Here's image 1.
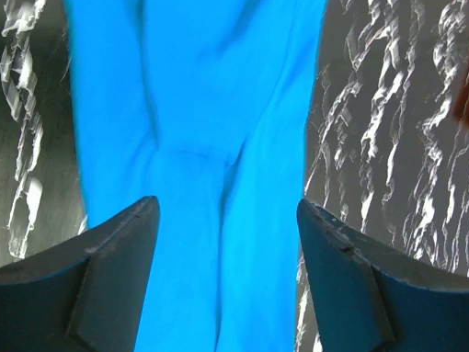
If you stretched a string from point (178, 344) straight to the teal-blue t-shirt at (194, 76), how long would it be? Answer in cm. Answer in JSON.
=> {"result_cm": 26}
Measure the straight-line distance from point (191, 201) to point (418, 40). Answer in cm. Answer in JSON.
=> {"result_cm": 37}
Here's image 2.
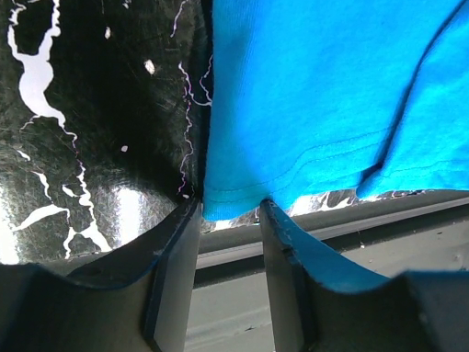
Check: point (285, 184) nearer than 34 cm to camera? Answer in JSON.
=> {"result": true}
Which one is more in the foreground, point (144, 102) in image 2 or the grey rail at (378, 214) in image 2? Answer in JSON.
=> {"result": "point (144, 102) in image 2"}
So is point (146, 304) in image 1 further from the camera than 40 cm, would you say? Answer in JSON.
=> {"result": false}
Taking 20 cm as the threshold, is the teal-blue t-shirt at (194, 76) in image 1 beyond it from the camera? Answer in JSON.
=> {"result": true}
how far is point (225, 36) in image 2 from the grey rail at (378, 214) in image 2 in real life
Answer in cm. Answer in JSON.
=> {"result_cm": 18}
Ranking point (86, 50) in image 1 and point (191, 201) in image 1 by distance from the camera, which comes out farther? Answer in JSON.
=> {"result": "point (191, 201) in image 1"}
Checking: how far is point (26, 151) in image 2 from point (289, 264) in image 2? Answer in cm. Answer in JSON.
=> {"result_cm": 8}
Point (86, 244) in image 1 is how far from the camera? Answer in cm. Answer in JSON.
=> {"result_cm": 9}
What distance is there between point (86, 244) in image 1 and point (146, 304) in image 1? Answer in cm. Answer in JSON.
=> {"result_cm": 26}
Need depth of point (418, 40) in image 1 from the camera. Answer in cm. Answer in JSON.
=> {"result_cm": 46}
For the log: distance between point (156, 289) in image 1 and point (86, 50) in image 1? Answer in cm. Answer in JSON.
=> {"result_cm": 22}
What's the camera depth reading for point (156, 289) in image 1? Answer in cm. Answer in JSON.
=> {"result_cm": 33}
